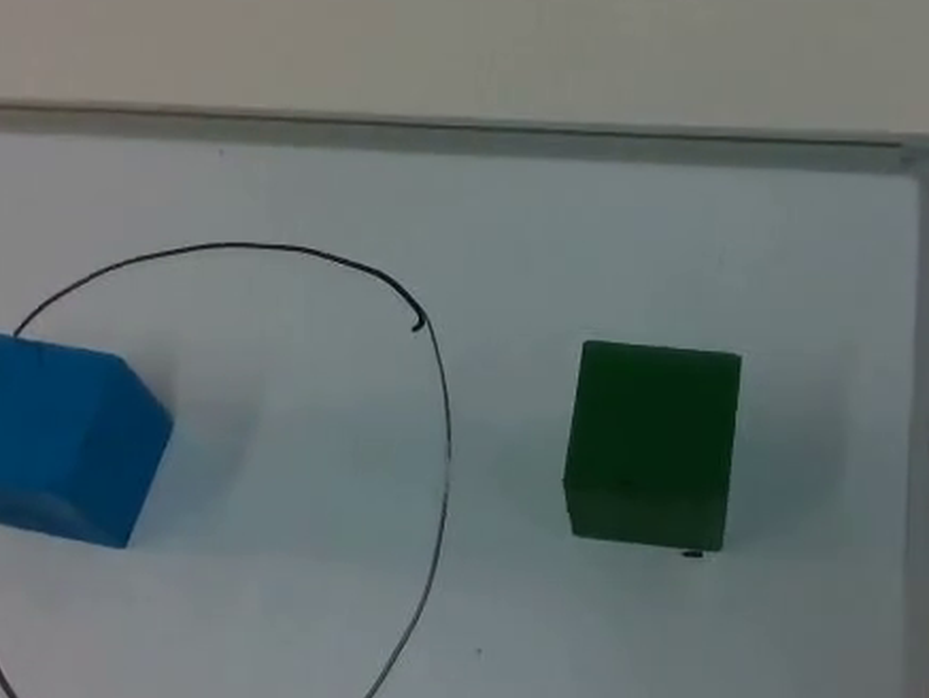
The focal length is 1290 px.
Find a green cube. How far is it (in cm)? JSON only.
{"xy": [651, 443], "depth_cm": 38.4}
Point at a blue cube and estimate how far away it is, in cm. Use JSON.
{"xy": [47, 439], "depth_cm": 40.4}
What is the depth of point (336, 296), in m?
0.47
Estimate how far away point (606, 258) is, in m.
0.47
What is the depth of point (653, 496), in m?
0.39
